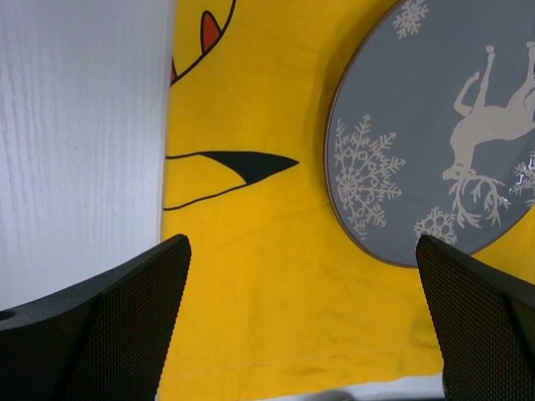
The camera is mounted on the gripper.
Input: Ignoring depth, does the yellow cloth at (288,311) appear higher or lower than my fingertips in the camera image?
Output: In the camera image, the yellow cloth at (288,311) appears lower than the fingertips.
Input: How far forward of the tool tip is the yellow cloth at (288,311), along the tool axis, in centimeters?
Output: 4.5 cm or so.
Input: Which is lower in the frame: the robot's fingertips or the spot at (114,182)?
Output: The robot's fingertips are lower in the frame.
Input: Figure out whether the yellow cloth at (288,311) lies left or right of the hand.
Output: That's left.
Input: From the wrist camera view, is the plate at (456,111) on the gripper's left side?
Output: No.
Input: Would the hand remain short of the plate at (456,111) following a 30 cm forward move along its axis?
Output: No.
